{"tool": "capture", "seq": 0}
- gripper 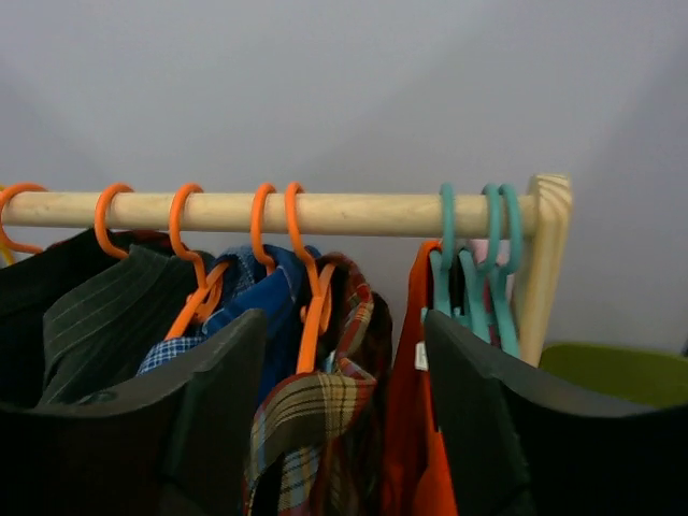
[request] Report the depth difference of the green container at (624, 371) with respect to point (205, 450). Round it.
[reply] 0.60 metres.
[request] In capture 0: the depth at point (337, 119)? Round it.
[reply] 0.54 metres.
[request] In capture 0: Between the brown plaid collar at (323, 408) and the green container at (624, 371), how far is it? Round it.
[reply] 0.66 metres.
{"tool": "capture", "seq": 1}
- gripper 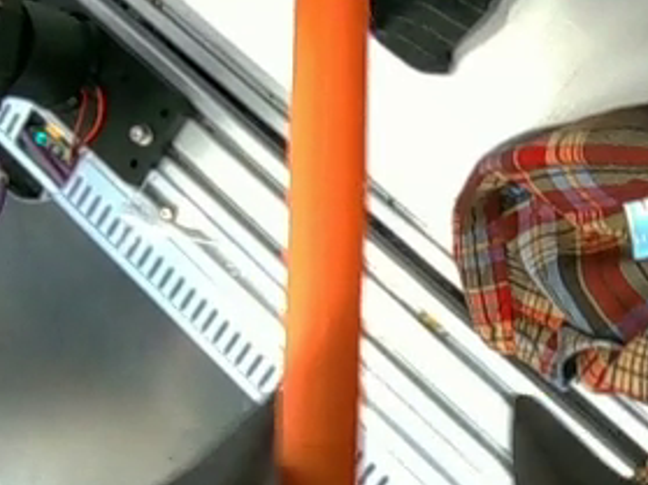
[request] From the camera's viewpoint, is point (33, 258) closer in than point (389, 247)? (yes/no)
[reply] No.
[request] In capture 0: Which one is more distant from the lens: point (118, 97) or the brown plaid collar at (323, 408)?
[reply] Point (118, 97).
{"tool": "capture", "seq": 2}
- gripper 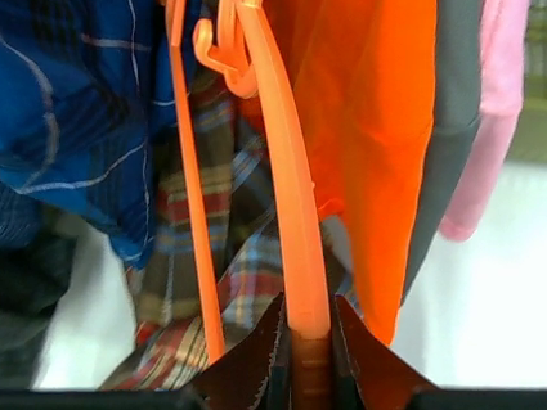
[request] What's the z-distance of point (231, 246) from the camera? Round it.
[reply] 0.44 metres.
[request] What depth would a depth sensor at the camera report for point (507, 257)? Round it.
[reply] 0.54 metres.
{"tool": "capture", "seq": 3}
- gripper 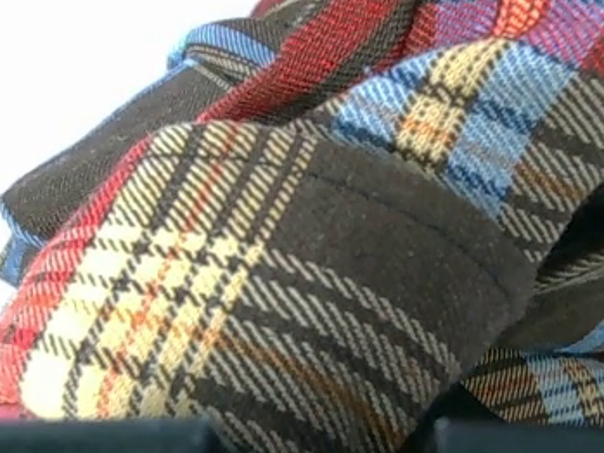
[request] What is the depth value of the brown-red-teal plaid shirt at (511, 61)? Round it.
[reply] 0.08 metres.
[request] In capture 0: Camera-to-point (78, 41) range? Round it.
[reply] 0.53 metres.
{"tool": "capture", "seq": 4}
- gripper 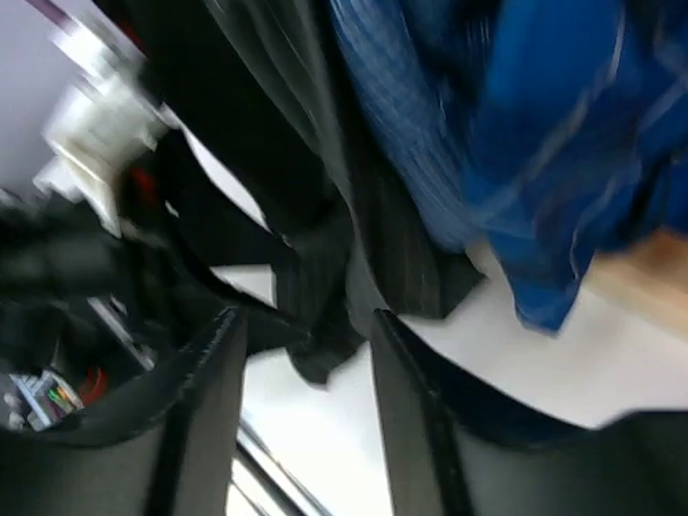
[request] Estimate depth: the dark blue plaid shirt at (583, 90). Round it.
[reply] 0.14 metres.
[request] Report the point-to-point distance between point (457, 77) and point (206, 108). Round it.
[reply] 0.16 metres.
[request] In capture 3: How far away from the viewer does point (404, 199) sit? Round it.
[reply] 0.08 metres.
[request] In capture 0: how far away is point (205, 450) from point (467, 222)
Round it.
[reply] 0.20 metres.
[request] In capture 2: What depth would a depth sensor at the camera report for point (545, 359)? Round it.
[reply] 0.51 metres.
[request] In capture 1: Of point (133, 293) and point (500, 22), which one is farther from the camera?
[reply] Point (133, 293).
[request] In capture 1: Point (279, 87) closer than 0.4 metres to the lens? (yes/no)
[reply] No.
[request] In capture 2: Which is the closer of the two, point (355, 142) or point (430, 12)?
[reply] Point (430, 12).
